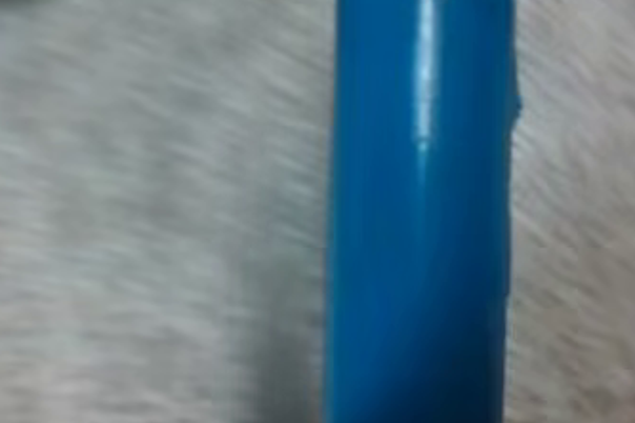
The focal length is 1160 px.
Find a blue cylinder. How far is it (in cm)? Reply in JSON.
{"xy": [430, 103], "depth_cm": 9.2}
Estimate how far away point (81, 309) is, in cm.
15.7
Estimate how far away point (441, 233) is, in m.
0.093
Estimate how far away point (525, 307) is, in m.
0.150
